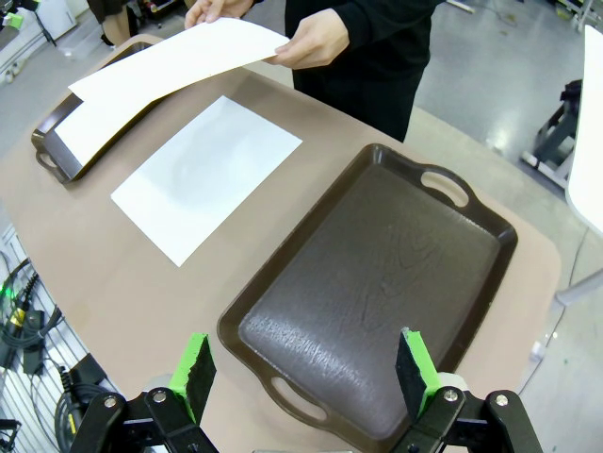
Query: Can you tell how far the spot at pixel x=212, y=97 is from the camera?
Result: 581 millimeters.
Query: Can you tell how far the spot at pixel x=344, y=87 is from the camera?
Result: 635 millimeters.
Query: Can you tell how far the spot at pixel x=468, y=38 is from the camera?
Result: 1799 millimeters.
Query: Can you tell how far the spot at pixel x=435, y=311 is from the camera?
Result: 410 millimeters.
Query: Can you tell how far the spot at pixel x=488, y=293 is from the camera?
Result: 396 millimeters.
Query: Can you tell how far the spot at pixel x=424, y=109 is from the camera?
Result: 1608 millimeters.
